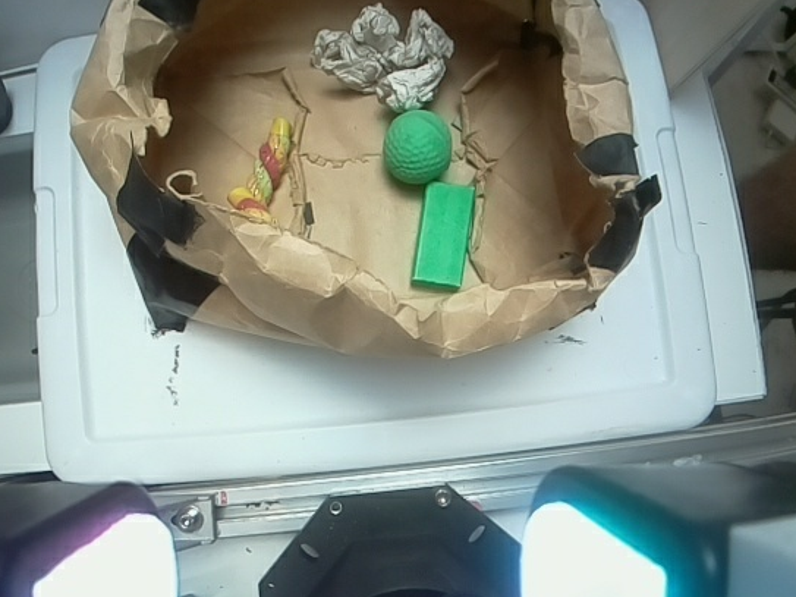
the green block real width:
29 millimeters
the green block end-to-end length:
62 millimeters
lens-to-green block distance:
288 millimeters
